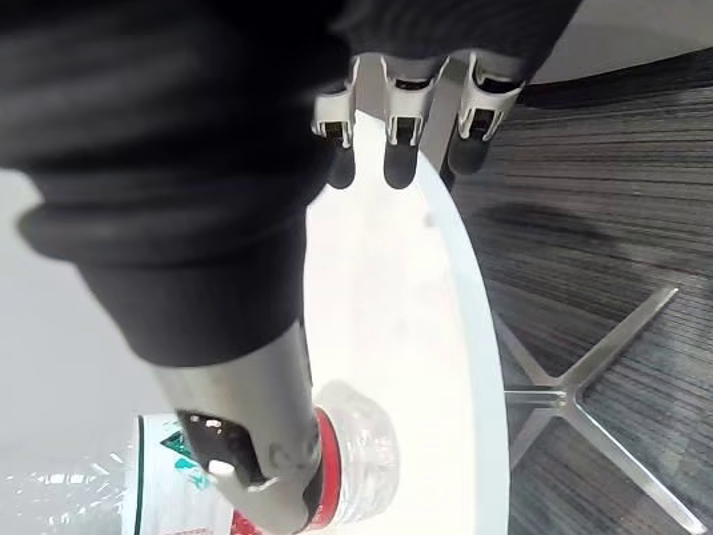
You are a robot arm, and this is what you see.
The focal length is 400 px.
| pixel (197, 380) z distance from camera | 6.6 cm. |
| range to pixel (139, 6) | 3.9 cm. |
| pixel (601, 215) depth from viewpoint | 74.1 cm. |
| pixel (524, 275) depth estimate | 84.6 cm. |
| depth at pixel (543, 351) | 78.2 cm. |
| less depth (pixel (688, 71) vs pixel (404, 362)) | Pixel (404, 362). |
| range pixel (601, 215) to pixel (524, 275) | 17.6 cm. |
